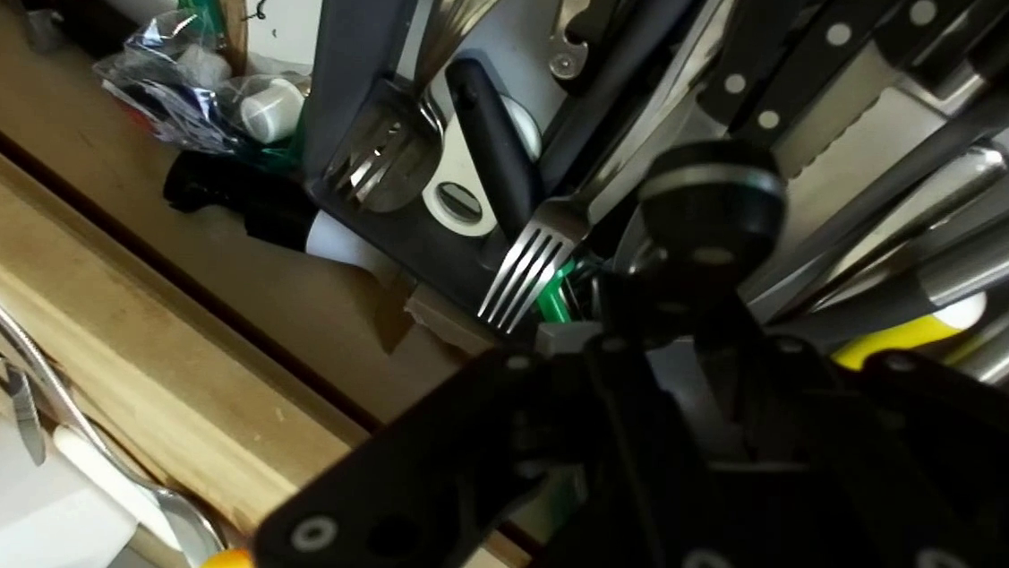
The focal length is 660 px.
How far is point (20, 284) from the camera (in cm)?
22.8
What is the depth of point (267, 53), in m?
0.387
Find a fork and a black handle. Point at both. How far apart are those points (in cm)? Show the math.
Fork: pixel (559, 226), depth ≈ 30.8 cm
Black handle: pixel (507, 170), depth ≈ 31.0 cm
Gap across the image ≈ 3.6 cm
Depth gap = 31.0 - 30.8 = 0.2 cm
Distance = √(gap across the image² + depth gap²) = √(3.6² + 0.2²) = 3.6 cm
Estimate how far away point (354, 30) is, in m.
0.293
